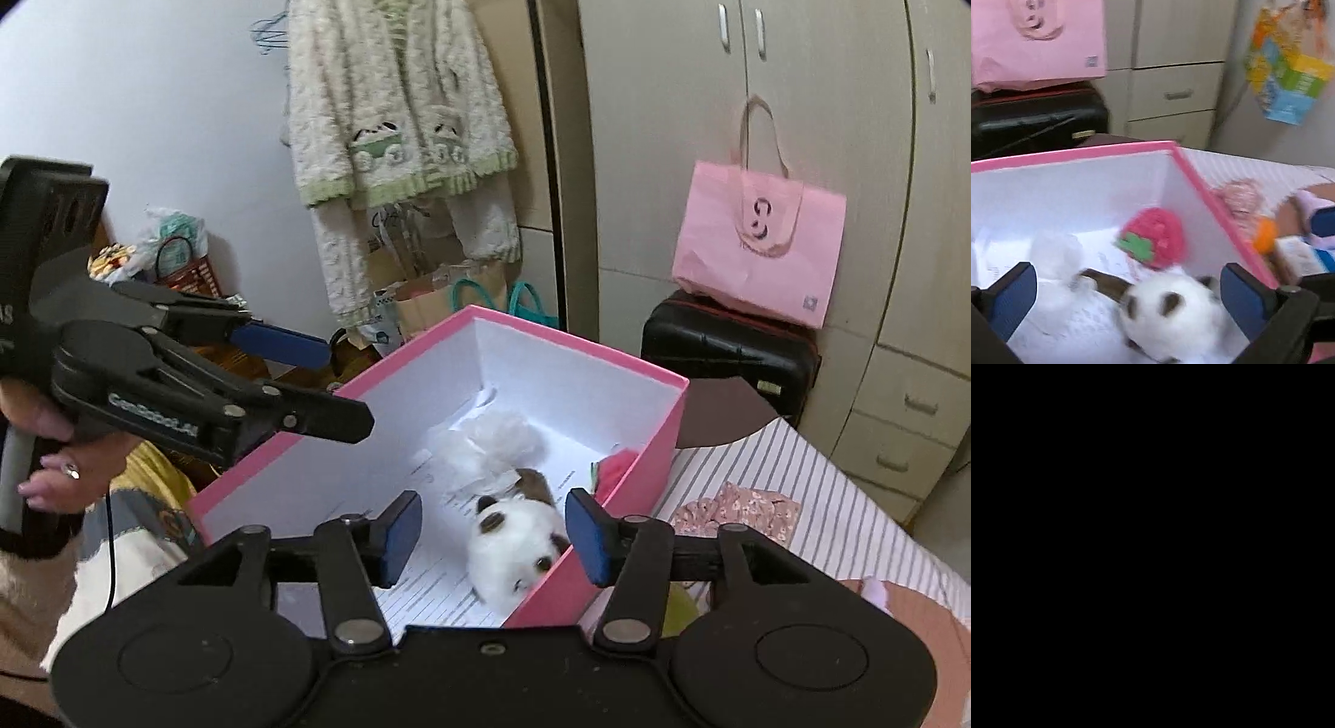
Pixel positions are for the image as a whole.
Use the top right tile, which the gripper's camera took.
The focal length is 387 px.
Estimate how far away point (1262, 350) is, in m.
0.070
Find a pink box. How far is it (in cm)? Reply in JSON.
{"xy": [1064, 158], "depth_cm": 33.5}
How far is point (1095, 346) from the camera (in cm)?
30.6
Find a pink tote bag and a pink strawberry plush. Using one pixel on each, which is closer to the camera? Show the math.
Pink tote bag: pixel (1038, 31), depth ≈ 81.7 cm
Pink strawberry plush: pixel (1154, 238), depth ≈ 35.8 cm
Compare the depths: 35.8 < 81.7
Answer: pink strawberry plush
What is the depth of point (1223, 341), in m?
0.299
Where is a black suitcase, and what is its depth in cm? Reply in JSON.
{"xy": [1038, 119], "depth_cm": 85.1}
